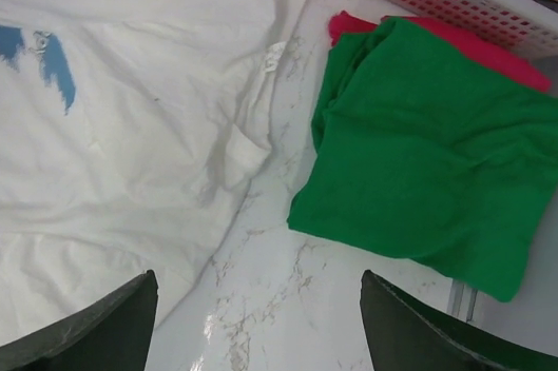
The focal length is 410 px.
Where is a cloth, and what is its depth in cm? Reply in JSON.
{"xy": [444, 158], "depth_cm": 35.4}
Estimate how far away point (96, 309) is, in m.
0.108
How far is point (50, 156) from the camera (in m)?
0.344
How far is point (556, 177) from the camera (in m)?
0.389
